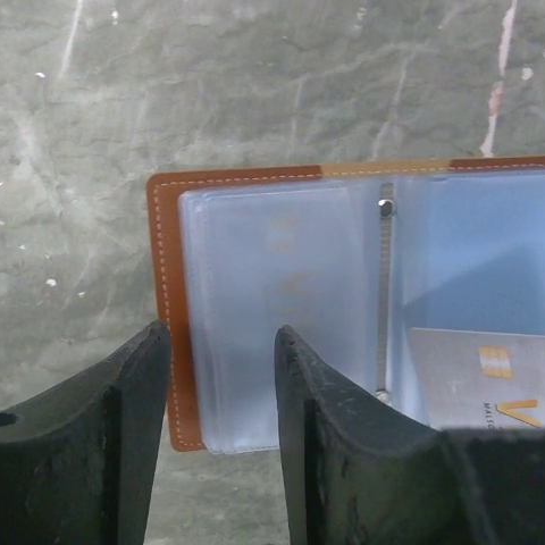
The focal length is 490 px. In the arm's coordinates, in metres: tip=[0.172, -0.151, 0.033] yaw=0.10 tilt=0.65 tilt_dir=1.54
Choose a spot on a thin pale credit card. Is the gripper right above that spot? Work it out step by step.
Thin pale credit card: pixel (505, 380)
Going straight down, the gripper lands at: (218, 311)
Error right in the picture: about 0.086 m
Error up in the picture: about -0.014 m
Picture right, in the arm's axes = (cos(yaw), sin(yaw)) = (cos(0.10), sin(0.10)) = (0.995, 0.100)
Picture up, in the arm's axes = (-sin(yaw), cos(yaw)) = (-0.100, 0.995)
Move = error right * picture right + error up * picture up = 0.086 * (0.995, 0.100) + (-0.014) * (-0.100, 0.995) = (0.087, -0.005) m
New position = tip + move = (0.172, -0.151) + (0.087, -0.005) = (0.259, -0.156) m
Distance to move = sqrt(0.087^2 + (-0.005)^2) = 0.087 m
Lined up (within 0.02 m)? 0.087 >= 0.02, so no
